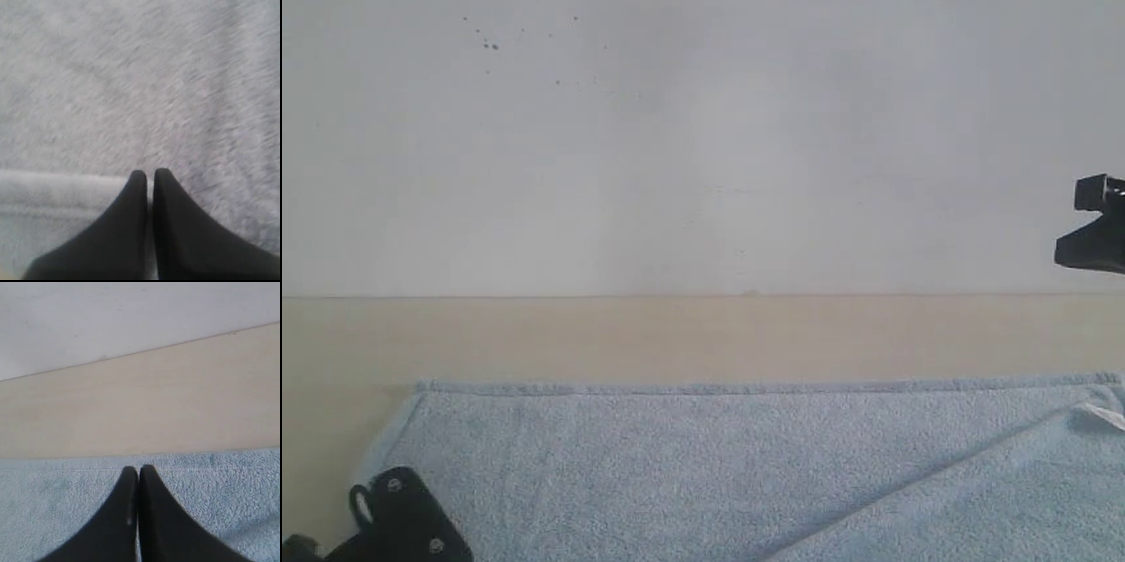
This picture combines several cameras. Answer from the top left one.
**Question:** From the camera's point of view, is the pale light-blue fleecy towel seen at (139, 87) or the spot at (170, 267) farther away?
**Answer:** the pale light-blue fleecy towel seen at (139, 87)

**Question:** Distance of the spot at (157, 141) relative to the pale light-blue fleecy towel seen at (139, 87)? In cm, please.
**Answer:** Around 2.9 centimetres.

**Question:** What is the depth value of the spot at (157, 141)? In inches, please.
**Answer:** The depth is 5.5 inches.

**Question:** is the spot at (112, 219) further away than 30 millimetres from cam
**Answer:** yes

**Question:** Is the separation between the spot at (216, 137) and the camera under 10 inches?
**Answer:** yes

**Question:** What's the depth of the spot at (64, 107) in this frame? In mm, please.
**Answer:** 153 millimetres, roughly.

